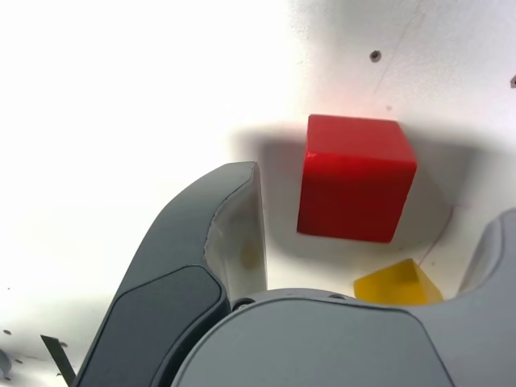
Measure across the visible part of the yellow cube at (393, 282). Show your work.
True size ≈ 4.5 cm
Opposite edges: (353, 284), (431, 281)
Size in pixels = √((431 - 353)² + (284 - 281)²) = 78 px
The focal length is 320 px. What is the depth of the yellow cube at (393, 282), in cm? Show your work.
Distance = focal length · true size / size in pixels = 320 · 4.5 / 78 = 18.5 cm
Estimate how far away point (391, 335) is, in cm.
5.3
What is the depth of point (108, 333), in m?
0.063
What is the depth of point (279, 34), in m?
0.129
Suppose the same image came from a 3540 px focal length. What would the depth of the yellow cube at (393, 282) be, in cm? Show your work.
Distance = focal length · true size / size in pixels = 3540 · 4.5 / 78 = 204.2 cm
